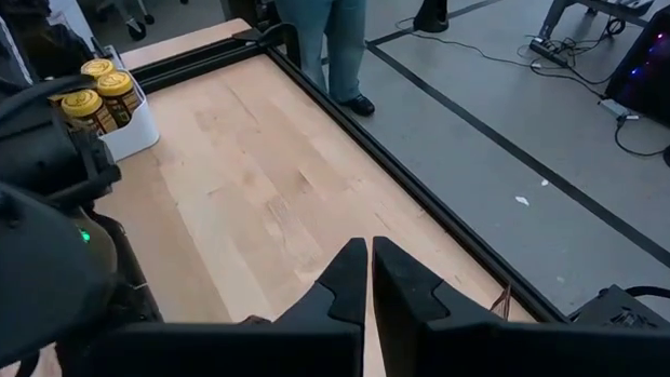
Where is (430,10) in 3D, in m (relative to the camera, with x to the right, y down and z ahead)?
(0.673, -1.254, 2.463)

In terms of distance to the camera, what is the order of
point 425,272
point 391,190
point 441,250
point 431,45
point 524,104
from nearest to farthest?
point 425,272
point 441,250
point 391,190
point 524,104
point 431,45

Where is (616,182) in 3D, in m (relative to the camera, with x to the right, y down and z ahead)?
(1.304, -0.030, 1.619)

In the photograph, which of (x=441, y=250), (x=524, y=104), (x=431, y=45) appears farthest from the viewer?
(x=431, y=45)

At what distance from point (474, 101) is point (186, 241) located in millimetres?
1906

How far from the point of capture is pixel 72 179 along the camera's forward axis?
21.6 centimetres

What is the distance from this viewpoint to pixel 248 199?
52.7 cm

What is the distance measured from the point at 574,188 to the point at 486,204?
436 millimetres

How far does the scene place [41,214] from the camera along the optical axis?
14.6 centimetres

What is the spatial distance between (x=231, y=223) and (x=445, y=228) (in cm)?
30.1

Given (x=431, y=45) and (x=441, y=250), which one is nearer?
(x=441, y=250)

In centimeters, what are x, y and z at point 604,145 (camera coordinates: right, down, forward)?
(136.7, -21.9, 177.2)

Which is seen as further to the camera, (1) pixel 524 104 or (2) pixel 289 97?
(1) pixel 524 104

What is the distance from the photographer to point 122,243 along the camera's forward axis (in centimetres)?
23.2

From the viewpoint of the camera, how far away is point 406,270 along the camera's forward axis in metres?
0.080

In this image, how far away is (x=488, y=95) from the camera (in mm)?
2035

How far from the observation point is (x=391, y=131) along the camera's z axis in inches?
72.82

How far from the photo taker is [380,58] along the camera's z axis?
2.295 m

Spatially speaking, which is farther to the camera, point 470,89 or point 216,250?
point 470,89

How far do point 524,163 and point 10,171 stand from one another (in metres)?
1.861

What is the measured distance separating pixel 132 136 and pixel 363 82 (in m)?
1.736

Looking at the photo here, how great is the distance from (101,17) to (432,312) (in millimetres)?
3320

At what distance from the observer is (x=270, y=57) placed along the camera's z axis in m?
0.761
